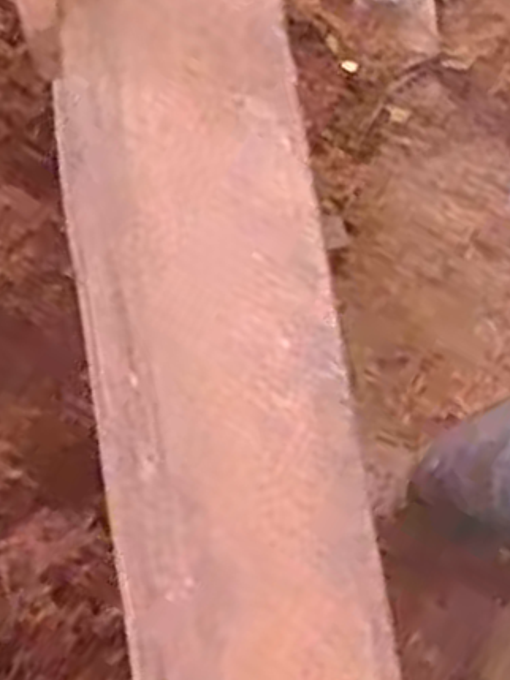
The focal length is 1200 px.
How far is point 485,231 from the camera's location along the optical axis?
56.21 inches

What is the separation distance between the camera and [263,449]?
634 mm

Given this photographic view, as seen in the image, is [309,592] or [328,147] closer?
[309,592]

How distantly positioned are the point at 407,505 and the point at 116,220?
753mm

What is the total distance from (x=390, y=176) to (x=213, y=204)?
808 millimetres

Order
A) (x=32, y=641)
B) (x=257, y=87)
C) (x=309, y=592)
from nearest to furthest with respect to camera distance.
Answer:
(x=309, y=592)
(x=257, y=87)
(x=32, y=641)

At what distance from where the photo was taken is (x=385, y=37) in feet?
4.820

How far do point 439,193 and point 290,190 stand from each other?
2.640 ft

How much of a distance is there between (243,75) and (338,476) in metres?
0.240

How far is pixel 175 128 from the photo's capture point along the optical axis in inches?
27.04

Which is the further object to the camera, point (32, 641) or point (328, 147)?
point (328, 147)

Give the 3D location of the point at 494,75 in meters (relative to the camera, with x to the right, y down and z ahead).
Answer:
(0.296, -0.328, 1.454)

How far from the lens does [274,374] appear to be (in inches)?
25.28

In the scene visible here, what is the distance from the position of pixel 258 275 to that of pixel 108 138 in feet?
0.399

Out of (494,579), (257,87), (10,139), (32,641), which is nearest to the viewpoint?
(257,87)

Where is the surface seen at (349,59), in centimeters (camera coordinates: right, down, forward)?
(11.6, -34.6, 146.0)

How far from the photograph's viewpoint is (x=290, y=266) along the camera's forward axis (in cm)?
66.0

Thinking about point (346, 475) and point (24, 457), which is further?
point (24, 457)

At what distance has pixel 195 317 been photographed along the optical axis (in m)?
0.653

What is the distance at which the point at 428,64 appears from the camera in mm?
1467

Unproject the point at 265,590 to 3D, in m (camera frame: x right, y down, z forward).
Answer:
(0.006, 0.130, 0.623)

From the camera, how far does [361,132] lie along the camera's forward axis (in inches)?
57.39

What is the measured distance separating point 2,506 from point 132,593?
0.442 m
